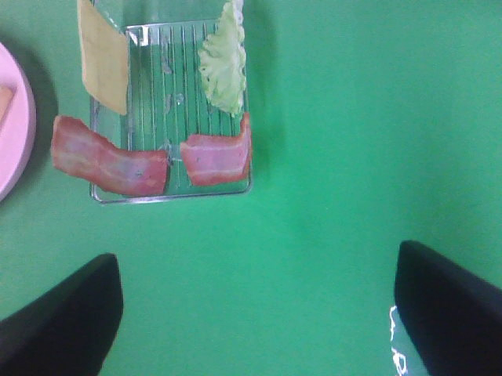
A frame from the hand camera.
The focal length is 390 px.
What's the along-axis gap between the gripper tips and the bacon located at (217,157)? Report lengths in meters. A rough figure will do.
0.25 meters or so.

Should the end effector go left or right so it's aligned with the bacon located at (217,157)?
For the bacon located at (217,157), it's left.

